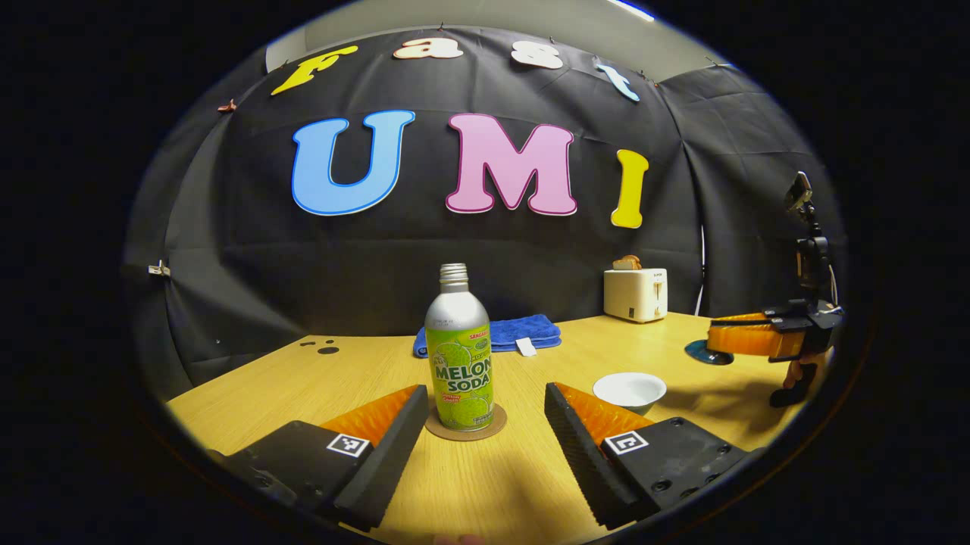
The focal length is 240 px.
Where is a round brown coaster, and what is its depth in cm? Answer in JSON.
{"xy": [459, 436], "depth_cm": 20.5}
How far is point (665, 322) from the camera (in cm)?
54.0
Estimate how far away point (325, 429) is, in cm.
6.7
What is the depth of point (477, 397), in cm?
21.1
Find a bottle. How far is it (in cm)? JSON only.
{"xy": [456, 319], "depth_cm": 20.1}
